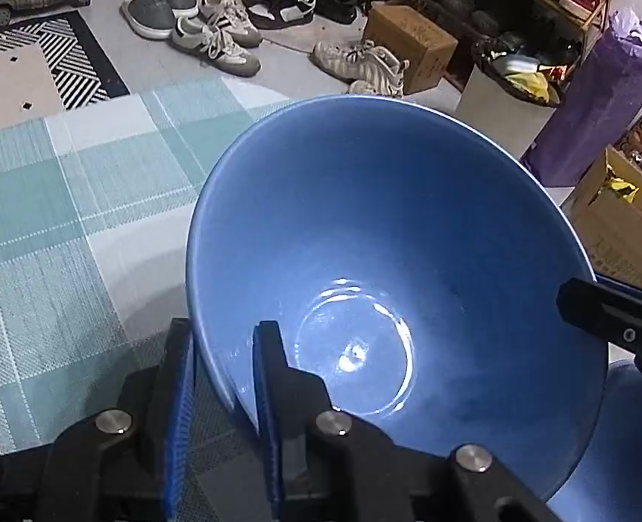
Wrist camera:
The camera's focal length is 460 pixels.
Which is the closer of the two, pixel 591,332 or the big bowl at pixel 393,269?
pixel 591,332
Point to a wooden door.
The camera can't see the wooden door from here.
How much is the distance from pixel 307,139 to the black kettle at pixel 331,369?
I can't spot any black kettle.
